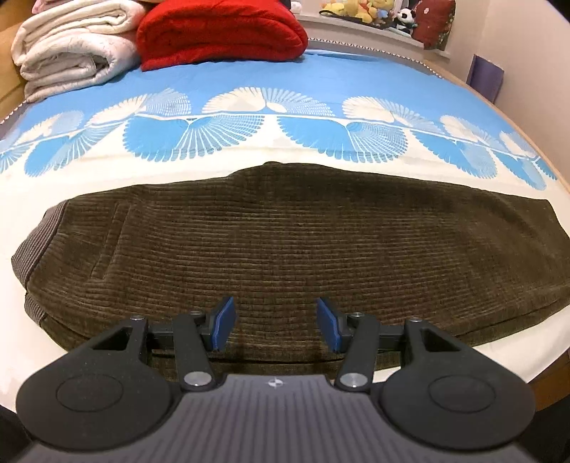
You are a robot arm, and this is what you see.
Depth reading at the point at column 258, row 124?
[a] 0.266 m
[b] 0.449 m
b
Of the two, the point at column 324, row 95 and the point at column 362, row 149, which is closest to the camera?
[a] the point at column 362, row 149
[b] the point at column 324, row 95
a
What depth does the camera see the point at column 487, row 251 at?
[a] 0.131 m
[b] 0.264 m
b
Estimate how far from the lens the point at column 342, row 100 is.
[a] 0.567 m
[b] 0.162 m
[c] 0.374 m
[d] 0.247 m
a
